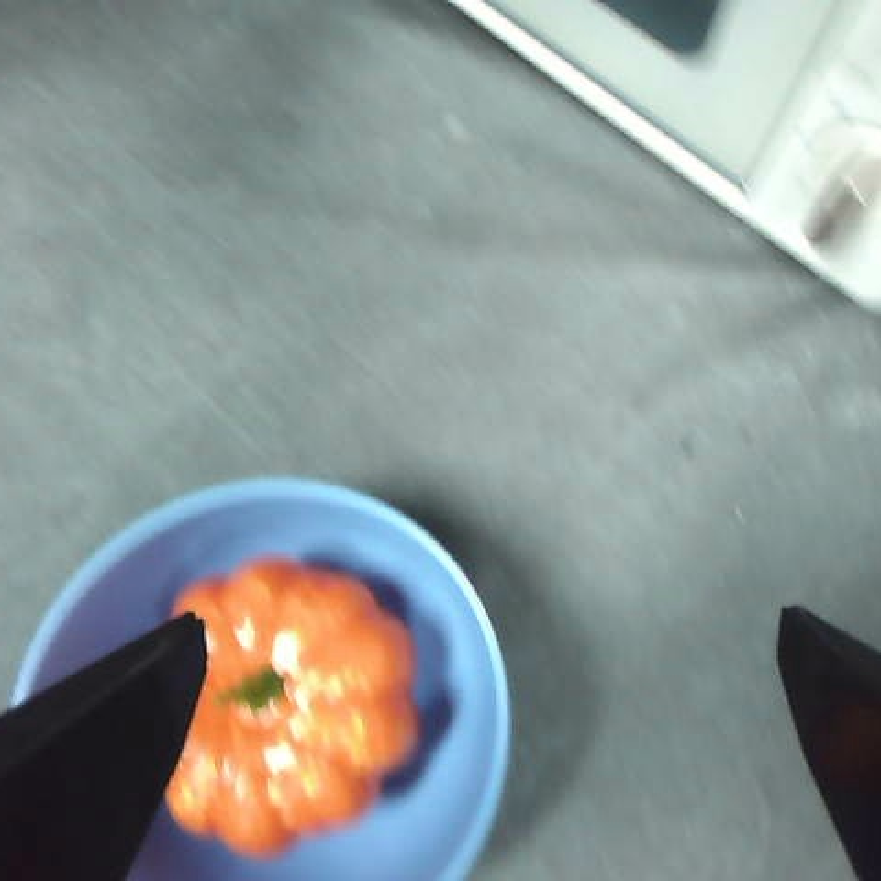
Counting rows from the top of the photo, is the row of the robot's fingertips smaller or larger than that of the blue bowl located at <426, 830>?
smaller
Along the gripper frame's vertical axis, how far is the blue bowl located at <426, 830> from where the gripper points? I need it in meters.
down 0.126 meters
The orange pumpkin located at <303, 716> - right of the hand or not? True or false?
false
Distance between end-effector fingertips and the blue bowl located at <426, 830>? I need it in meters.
0.153 meters
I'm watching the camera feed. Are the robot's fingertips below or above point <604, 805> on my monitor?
above
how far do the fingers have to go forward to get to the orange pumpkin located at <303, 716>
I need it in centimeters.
7.7 centimeters
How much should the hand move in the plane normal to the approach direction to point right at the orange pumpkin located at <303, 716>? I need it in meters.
left 0.052 meters, down 0.079 meters
